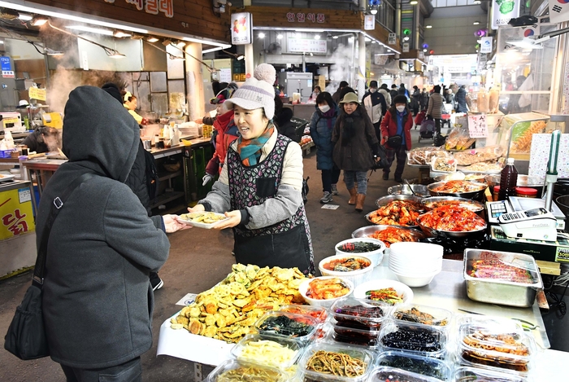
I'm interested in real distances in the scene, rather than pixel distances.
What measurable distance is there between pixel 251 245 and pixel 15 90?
1132 centimetres

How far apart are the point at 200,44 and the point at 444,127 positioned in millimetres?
15048

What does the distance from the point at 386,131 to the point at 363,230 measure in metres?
6.63

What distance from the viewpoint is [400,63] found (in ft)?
106

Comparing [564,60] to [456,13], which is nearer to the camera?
[564,60]

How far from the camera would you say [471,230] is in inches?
125

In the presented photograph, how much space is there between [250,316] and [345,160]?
5673 mm

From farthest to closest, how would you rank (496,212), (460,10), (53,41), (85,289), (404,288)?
1. (460,10)
2. (53,41)
3. (496,212)
4. (404,288)
5. (85,289)

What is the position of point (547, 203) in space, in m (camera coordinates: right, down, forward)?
(1.93, 0.09, 3.25)

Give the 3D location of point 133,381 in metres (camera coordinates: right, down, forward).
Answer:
(-0.73, 0.92, 2.15)

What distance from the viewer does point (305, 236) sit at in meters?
3.16

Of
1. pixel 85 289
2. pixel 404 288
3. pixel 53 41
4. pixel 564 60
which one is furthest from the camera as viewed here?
pixel 53 41

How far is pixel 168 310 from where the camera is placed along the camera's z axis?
4570mm

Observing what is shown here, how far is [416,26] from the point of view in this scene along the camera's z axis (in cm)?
3200

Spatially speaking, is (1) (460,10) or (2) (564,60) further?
(1) (460,10)

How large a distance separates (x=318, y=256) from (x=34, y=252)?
3.66 meters

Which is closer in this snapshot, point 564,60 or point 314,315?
point 314,315

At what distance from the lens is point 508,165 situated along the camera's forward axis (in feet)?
12.8

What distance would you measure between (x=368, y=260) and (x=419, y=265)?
329 mm

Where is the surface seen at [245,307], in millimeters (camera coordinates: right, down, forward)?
(-205, 616, 2342)

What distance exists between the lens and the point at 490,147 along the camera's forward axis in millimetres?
6691

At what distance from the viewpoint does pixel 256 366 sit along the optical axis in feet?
5.95

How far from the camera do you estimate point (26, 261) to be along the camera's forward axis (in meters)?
5.56
